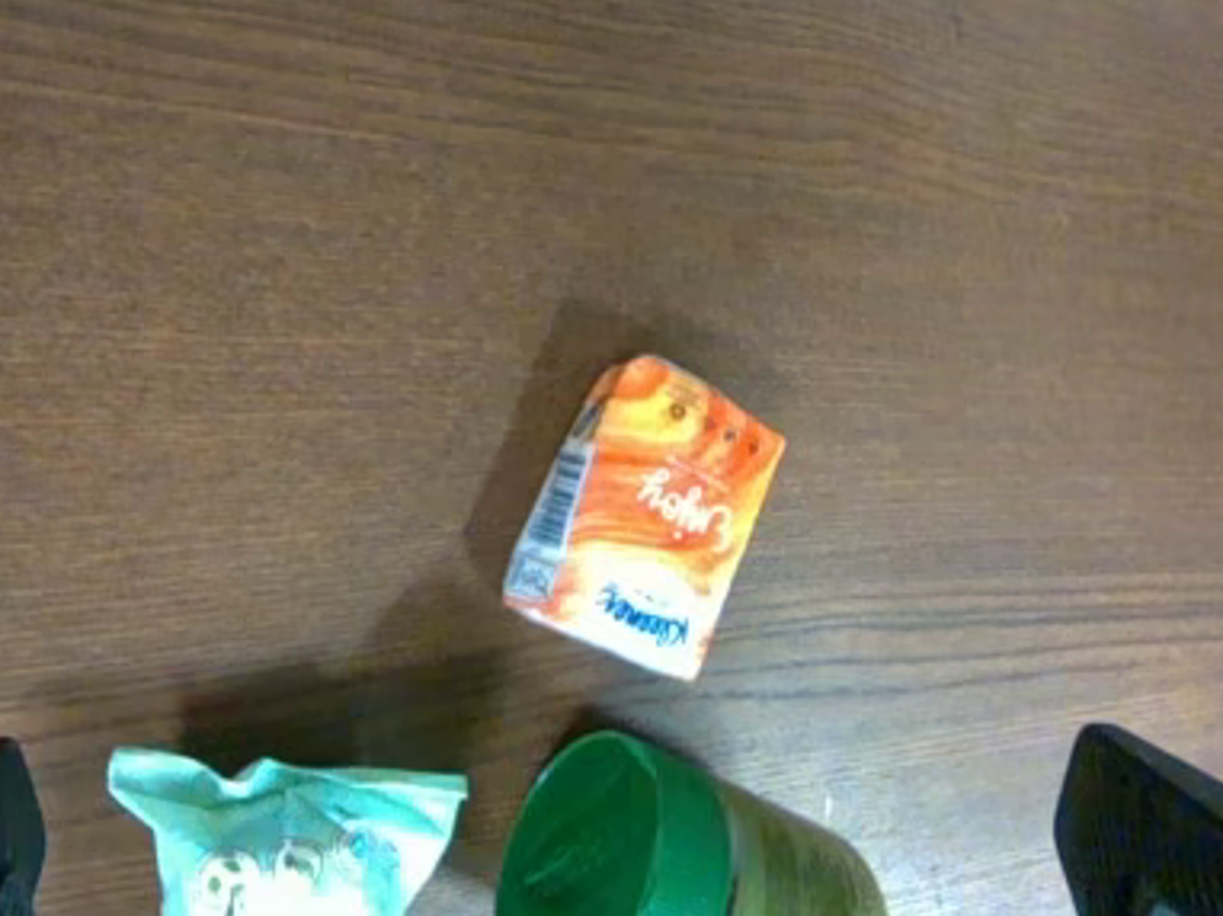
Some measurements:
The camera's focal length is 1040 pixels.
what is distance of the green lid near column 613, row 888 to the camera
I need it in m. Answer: Roughly 0.240 meters.
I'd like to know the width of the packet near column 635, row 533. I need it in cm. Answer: Roughly 5.6 centimeters.
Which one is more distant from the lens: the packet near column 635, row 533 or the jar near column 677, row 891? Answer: The packet.
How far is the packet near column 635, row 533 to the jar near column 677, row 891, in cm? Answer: Roughly 8.7 centimeters.
